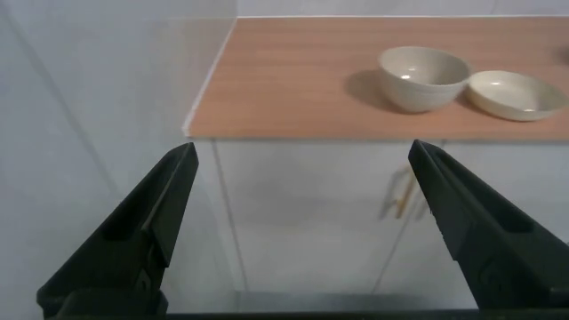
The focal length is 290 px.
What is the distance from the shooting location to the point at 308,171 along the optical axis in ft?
1.724

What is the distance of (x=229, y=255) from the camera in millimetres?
743

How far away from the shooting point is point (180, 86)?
44.5 centimetres

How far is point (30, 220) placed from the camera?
0.662 feet

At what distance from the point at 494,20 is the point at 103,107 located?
106.4 centimetres

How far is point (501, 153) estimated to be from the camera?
501 mm

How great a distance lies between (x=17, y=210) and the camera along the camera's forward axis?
192 millimetres

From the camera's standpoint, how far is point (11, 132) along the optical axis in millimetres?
187

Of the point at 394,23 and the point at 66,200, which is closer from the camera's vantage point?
the point at 66,200

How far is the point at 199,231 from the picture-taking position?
0.540 meters

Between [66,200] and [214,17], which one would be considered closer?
[66,200]

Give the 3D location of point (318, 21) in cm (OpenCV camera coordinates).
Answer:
(10.0, -41.2, 83.9)

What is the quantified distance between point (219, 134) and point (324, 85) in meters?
0.230

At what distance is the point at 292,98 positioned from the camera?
51.2cm

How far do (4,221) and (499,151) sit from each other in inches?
25.16

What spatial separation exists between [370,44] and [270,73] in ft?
0.992

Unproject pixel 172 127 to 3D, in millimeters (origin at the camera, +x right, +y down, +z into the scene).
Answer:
(-163, -52, 422)

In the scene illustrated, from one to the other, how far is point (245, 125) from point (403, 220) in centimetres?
42.5

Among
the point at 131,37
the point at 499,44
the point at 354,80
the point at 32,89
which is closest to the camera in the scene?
the point at 32,89

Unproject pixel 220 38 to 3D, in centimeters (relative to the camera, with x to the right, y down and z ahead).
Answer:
(-14.5, -28.2, 65.1)

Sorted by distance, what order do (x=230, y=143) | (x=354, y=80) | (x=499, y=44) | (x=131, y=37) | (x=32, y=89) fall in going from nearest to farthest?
(x=32, y=89), (x=131, y=37), (x=230, y=143), (x=354, y=80), (x=499, y=44)

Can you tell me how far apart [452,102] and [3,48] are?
0.573 metres

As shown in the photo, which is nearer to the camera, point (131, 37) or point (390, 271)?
point (131, 37)
